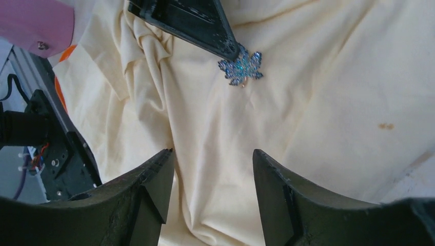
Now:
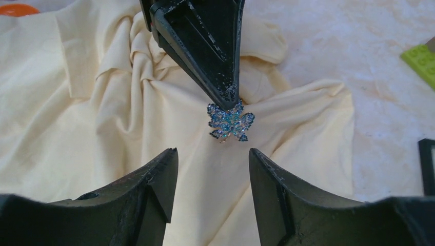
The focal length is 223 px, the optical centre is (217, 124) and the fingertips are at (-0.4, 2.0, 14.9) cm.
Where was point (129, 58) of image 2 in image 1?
[138, 46]
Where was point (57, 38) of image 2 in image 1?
[90, 59]
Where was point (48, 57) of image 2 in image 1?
[94, 77]
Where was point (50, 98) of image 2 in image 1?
[109, 106]
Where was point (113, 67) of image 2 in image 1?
[129, 61]
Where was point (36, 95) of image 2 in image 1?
[101, 108]
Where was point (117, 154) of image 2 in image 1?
[162, 130]
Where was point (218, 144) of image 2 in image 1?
[241, 89]
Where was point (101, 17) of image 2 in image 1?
[108, 24]
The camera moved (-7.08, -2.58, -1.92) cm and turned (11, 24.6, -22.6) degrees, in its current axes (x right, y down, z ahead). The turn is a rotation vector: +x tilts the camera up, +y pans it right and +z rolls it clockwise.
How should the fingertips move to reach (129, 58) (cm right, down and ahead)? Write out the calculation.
Match in image 1: (138, 46)
Lens distortion: small
Without the rotation = (138, 46) rotated by (-11, -24.6, 22.6) degrees = (55, 29)
Disparity in x = 55 − 129 = -74 px
Pixels from centre = 55 − 217 = -162 px
Depth = (focal length × move right − pixels from centre × move ahead) / disparity = (223 × (-7.08) − (-162) × (-1.92)) / (-74) = (-1578.84 − 311.04) / (-74) = -1889.88 / (-74) = 25.5 cm
Right of the camera ≈ -10.3 cm
Down from the camera ≈ -7.7 cm
From the fingertips = (right, down, depth) − fingertips = (-10.3, -7.7, 25.5) − (-0.4, 2.0, 14.9) = (-9.9, -9.7, 10.6) cm
If I closed now, would that point be between the fingertips? no
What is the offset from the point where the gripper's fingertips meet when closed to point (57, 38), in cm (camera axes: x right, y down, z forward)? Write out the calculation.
Match in image 1: (90, 59)
Lens distortion: small
Without the rotation = (90, 59) rotated by (-11, -24.6, 22.6) degrees = (-23, 7)
Disparity in x = -23 − 57 = -80 px
Pixels from centre = -23 − 217 = -240 px
Depth = (focal length × move right − pixels from centre × move ahead) / disparity = (223 × (-7.08) − (-240) × (-1.92)) / (-80) = (-1578.84 − 460.8) / (-80) = -2039.64 / (-80) = 25.5 cm
Right of the camera ≈ -18.6 cm
Down from the camera ≈ -10.0 cm
From the fingertips = (right, down, depth) − fingertips = (-18.6, -10.0, 25.5) − (-0.4, 2.0, 14.9) = (-18.2, -12.0, 10.6) cm
If I closed now, would that point be between the fingertips? no
